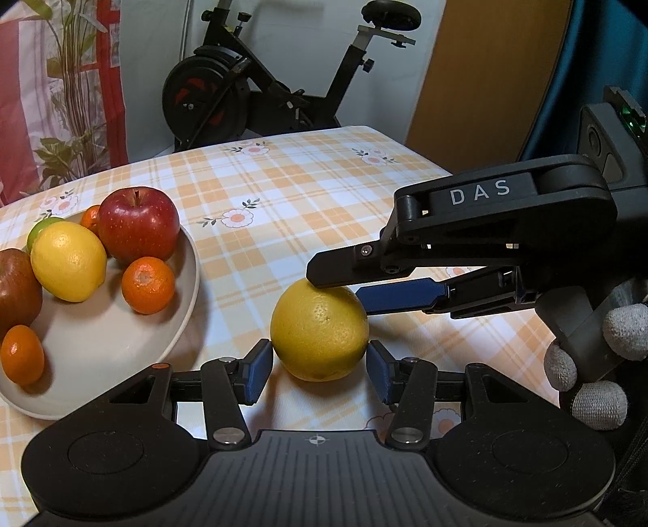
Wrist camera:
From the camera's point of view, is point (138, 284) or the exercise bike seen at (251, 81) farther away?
exercise bike seen at (251, 81)
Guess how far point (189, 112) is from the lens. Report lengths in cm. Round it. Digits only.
111
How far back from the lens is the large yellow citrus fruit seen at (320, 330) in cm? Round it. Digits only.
14
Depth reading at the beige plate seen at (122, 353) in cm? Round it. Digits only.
16
